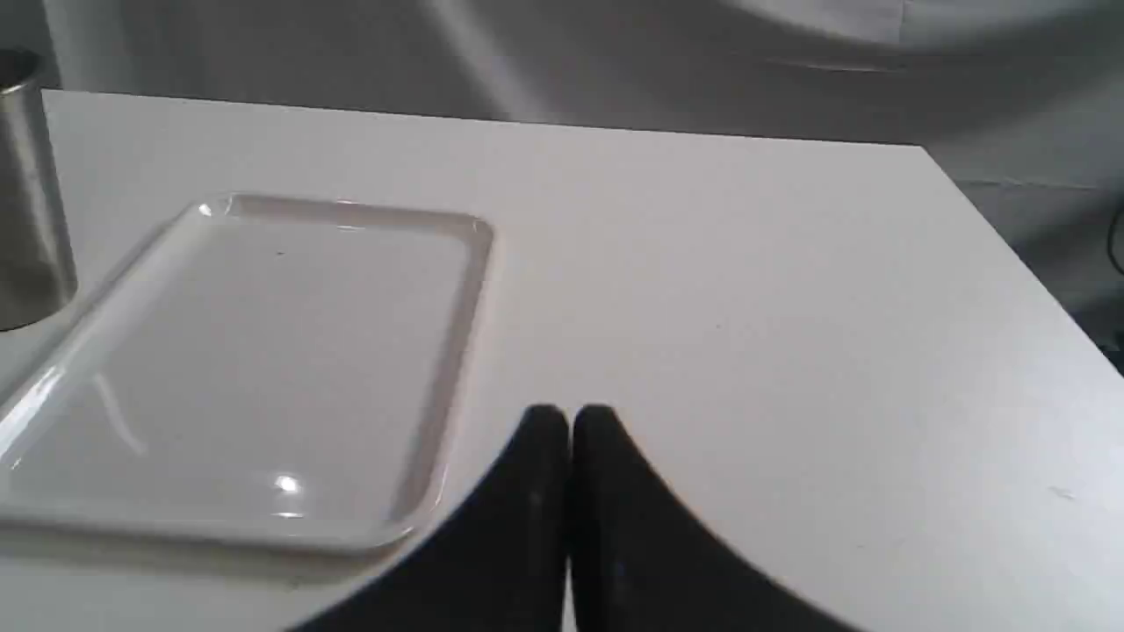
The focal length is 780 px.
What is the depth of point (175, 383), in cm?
36.9
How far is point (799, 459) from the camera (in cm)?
37.3
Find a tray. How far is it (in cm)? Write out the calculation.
Location: (254, 368)
Endpoints: (46, 349), (456, 389)
Size in pixels = √((456 - 46)² + (389 - 349)²) = 412 px
Actual size ≈ 19.7 cm
Depth = focal length · actual size / size in pixels = 780 · 19.7 / 412 = 37.3 cm
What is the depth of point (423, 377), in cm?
39.1
